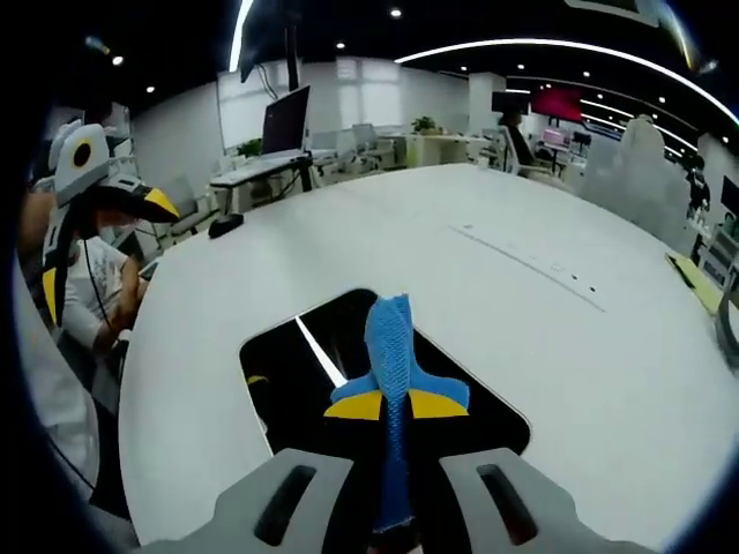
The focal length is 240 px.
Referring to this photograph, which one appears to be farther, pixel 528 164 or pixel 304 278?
pixel 528 164

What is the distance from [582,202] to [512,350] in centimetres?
72.6

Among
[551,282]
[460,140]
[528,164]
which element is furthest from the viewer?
[460,140]

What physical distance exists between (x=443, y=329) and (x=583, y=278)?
24.0cm

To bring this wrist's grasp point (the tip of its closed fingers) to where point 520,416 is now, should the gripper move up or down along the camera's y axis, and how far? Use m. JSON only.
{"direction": "down", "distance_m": 0.042}

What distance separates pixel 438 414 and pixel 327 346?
5.91 inches

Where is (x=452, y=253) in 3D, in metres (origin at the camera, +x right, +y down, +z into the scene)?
(0.096, -0.042, 0.334)

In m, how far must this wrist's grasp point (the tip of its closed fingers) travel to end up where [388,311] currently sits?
0.04

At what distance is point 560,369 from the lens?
167 millimetres

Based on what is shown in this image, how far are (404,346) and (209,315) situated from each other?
0.27 meters

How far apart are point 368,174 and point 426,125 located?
1.37m

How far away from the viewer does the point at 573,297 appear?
239 mm

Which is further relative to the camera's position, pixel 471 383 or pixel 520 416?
pixel 471 383

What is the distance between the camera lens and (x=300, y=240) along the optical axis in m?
0.40

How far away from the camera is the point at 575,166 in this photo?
1.60 m

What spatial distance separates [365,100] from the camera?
392.0cm

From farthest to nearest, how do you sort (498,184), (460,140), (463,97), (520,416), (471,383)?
(463,97) > (460,140) > (498,184) > (471,383) > (520,416)

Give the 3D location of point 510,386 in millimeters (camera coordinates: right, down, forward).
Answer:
(102, 84, 166)

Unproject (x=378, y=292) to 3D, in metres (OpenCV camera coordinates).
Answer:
(-0.007, 0.011, 0.274)

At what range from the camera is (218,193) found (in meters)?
2.02

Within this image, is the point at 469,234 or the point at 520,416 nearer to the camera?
the point at 520,416

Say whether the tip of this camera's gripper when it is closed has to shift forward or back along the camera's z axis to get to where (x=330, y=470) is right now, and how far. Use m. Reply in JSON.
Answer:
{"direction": "back", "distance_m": 0.078}

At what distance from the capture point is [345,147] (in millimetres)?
3902

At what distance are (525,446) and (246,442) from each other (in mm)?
205

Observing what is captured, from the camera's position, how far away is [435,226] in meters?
0.41

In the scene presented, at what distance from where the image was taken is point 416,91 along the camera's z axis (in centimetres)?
422.8

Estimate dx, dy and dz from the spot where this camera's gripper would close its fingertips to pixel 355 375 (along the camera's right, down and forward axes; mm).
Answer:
(-35, 19, 57)
